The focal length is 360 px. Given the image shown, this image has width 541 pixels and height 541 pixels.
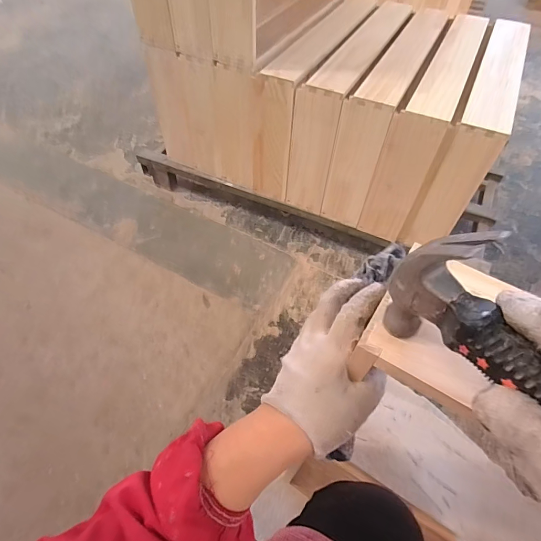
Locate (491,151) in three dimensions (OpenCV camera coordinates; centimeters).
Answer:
(48.0, -25.7, 80.7)

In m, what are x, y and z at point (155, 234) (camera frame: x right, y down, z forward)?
(-0.409, -0.126, 1.268)

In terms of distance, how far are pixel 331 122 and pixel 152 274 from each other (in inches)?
27.46

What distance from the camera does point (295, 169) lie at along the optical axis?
1071 millimetres

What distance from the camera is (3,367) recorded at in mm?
921

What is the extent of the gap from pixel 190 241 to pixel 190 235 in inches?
1.25

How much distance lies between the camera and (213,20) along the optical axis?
883 mm

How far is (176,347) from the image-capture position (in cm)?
98.9

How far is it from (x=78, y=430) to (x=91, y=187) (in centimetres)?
94.1

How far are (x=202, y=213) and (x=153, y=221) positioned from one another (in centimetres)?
18.2

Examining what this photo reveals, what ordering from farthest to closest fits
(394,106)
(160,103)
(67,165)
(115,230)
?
(67,165) → (115,230) → (160,103) → (394,106)

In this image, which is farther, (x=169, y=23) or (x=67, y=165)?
(x=67, y=165)

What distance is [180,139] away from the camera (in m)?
1.212

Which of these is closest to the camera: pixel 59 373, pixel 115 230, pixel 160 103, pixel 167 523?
pixel 167 523

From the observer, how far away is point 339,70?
3.020ft

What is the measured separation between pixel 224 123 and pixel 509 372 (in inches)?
42.24

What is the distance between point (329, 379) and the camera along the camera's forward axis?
0.880 feet

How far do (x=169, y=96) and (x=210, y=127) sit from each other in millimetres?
159

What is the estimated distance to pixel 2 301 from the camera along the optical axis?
1.052 m

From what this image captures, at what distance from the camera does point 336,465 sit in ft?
2.544

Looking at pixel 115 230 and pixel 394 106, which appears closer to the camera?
pixel 394 106

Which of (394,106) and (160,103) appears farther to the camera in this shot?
(160,103)

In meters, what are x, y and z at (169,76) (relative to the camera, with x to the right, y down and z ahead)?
(-0.298, -0.568, 1.066)
